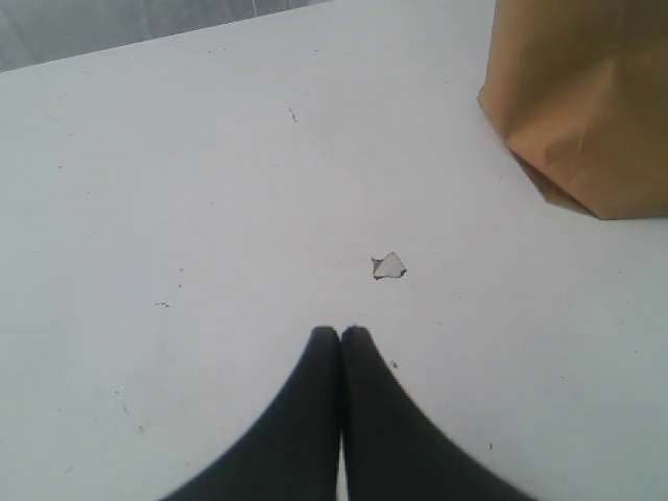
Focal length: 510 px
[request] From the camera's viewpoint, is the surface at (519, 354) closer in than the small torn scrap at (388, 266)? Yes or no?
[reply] Yes.
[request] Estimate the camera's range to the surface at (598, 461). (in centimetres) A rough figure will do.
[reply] 22 cm.
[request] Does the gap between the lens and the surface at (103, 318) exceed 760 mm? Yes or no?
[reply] No.
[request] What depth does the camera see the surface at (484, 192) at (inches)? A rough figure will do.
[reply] About 14 in from the camera.
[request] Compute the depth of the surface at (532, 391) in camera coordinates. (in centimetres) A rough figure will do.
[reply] 25 cm, roughly.
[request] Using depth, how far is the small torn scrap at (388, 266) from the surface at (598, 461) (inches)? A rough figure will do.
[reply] They're about 6 in apart.
